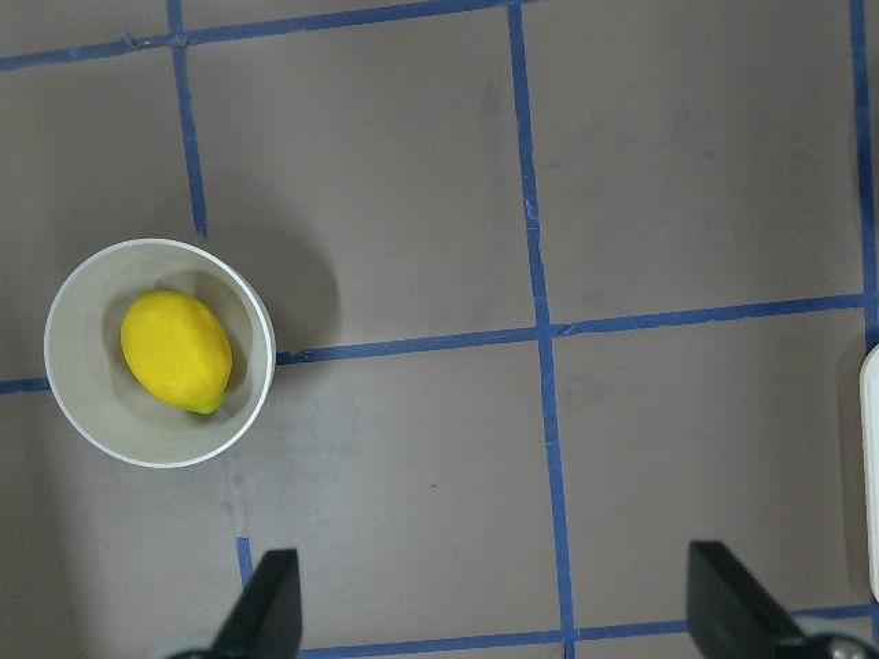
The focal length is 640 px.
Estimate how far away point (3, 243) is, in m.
0.48
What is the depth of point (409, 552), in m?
0.49
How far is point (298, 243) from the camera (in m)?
0.47
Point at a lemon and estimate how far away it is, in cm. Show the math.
Pixel: (176, 350)
Opposite edges: (120, 330), (232, 367)
Span in pixels = √((232 − 120)² + (367 − 330)²) = 118 px
True span ≈ 7.7 cm
Depth = focal length × true span ÷ span in pixels = 640 × 7.7 ÷ 118 = 41.8 cm
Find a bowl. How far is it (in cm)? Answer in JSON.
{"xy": [83, 404], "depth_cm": 43.1}
